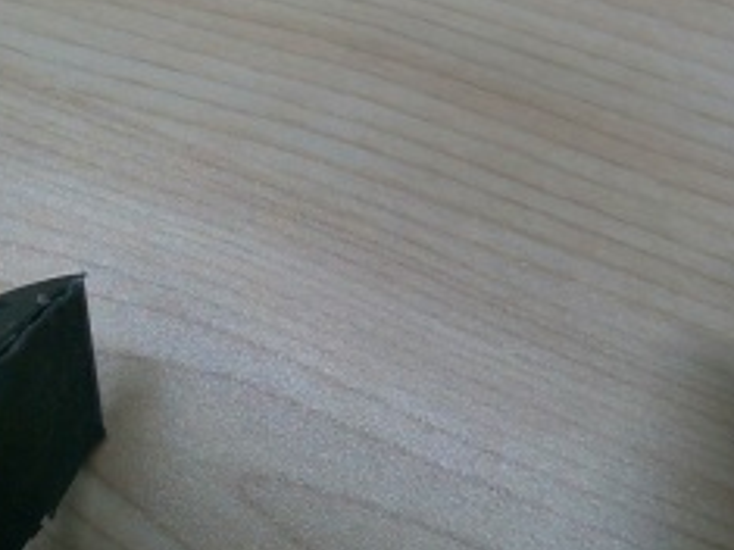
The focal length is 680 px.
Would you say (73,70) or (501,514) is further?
(73,70)

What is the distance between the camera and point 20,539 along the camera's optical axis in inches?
2.80

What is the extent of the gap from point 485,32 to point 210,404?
84mm

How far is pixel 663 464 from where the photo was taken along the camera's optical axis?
3.70 inches

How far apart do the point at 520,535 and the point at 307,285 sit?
4.6 centimetres

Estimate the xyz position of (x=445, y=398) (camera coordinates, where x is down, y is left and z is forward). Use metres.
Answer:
(0.018, -0.011, 0.098)

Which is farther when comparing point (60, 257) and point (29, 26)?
point (29, 26)

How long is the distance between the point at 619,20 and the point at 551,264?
0.056 meters

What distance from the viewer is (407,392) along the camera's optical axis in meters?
0.098

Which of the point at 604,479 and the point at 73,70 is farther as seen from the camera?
the point at 73,70

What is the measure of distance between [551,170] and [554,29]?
0.107ft

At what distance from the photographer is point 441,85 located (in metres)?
0.122

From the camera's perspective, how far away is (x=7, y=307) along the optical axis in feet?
0.243

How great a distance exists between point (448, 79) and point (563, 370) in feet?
0.185

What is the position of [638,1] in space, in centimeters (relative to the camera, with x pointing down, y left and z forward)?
(-5.4, -5.3, 13.2)

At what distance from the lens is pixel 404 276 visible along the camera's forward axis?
0.348 feet

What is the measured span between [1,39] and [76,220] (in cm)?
4.6

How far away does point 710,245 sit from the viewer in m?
0.109

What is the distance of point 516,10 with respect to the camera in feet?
0.428

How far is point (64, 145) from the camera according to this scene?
0.116 metres

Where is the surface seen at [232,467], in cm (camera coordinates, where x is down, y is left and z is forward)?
(2.6, 1.8, 9.4)
